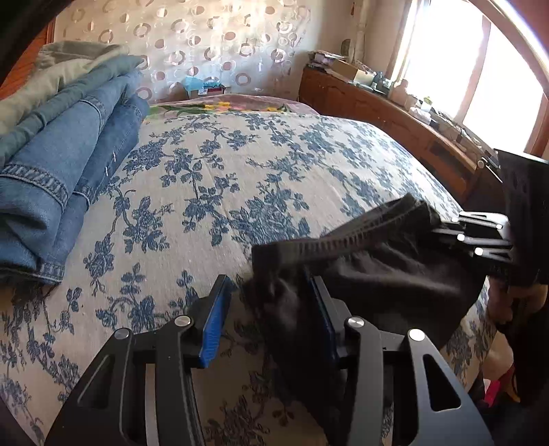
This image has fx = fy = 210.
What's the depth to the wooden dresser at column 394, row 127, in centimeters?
Depth: 116.0 centimeters.
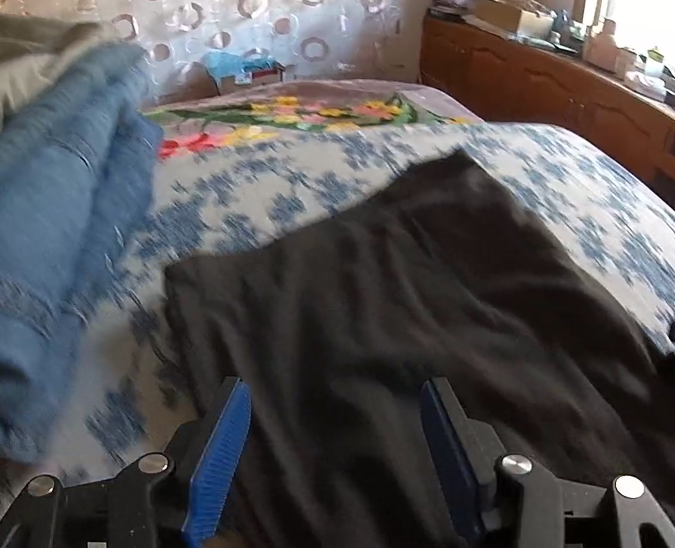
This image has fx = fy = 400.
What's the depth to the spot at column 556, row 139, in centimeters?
Depth: 41.1 centimeters.
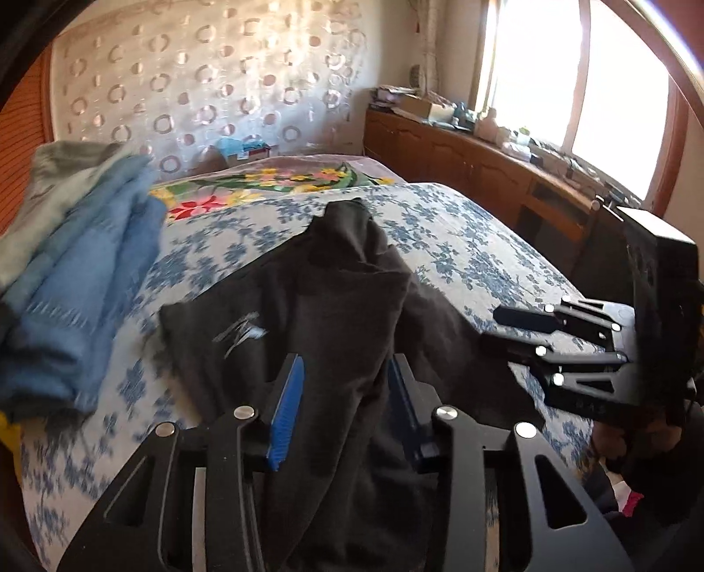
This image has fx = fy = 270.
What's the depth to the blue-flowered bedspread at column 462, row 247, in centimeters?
Depth: 31.6 centimeters.
